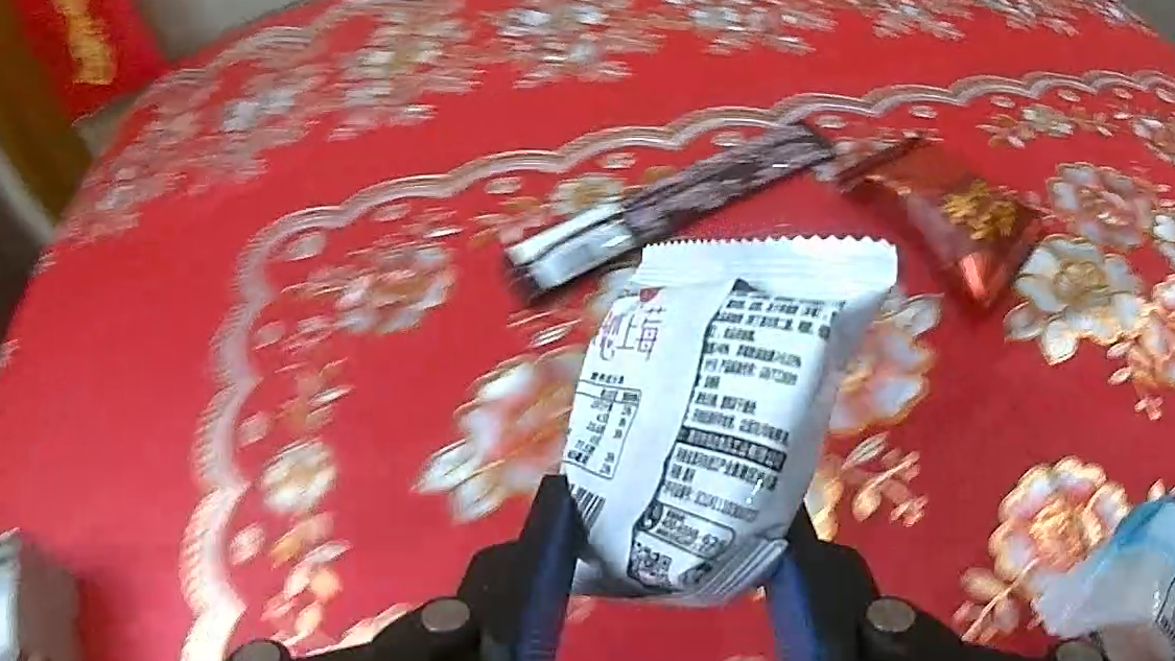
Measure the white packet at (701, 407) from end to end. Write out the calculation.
Actual span: about 6.7 cm
Edges: (624, 595), (772, 239)
Apparent span = sqrt((772 - 624)^2 + (595 - 239)^2) = 386 px
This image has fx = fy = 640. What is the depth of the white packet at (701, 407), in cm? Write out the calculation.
Depth = focal length * actual span / apparent span = 640 * 6.7 / 386 = 11.1 cm
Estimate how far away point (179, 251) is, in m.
0.262
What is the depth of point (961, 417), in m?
0.186
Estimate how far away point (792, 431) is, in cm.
9.2
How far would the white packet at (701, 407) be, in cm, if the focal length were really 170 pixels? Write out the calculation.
Depth = focal length * actual span / apparent span = 170 * 6.7 / 386 = 3.0 cm
